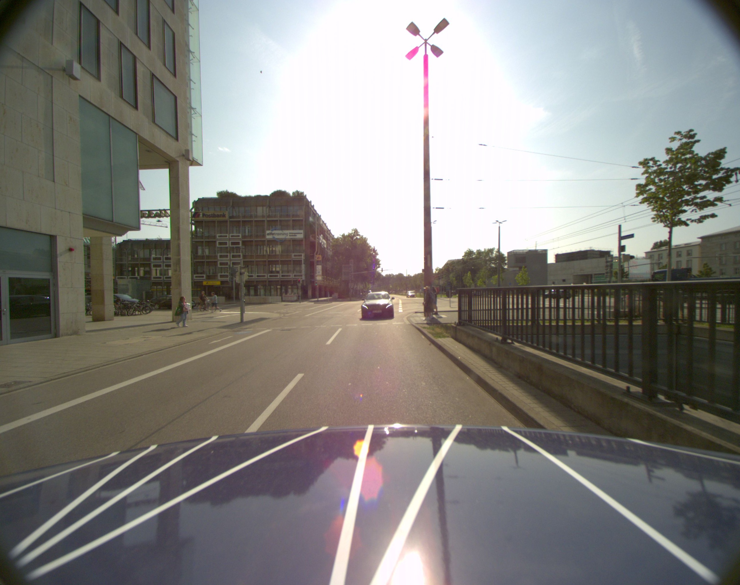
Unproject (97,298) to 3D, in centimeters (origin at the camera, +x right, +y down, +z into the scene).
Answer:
(-1639, 17, 1556)

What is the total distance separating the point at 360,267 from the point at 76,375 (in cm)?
5733

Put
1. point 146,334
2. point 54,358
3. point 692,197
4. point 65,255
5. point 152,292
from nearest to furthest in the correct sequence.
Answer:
1. point 54,358
2. point 692,197
3. point 65,255
4. point 146,334
5. point 152,292

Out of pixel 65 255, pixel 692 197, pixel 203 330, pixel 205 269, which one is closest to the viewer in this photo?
pixel 692 197

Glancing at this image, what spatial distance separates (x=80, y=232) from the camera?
32.2 ft

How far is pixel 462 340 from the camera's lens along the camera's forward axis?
6.38 metres

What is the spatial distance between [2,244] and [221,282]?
161ft

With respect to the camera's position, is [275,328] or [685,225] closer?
[685,225]

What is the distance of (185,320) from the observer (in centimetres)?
1245

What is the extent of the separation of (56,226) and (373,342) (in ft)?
38.4

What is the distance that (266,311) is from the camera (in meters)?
23.2

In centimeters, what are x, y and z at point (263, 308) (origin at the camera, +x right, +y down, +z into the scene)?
(-1101, 136, 2662)

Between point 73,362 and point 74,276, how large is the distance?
4.88 meters

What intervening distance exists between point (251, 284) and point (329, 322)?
4518 cm

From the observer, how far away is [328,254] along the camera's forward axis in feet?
242

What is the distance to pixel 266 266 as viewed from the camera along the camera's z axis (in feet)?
175

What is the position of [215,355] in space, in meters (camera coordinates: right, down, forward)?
(-4.56, 1.75, 7.58)

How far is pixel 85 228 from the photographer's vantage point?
10355 millimetres

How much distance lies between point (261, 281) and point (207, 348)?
157 feet

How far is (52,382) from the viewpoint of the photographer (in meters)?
5.43

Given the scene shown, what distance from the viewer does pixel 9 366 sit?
6.31 meters

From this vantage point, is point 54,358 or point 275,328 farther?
point 275,328
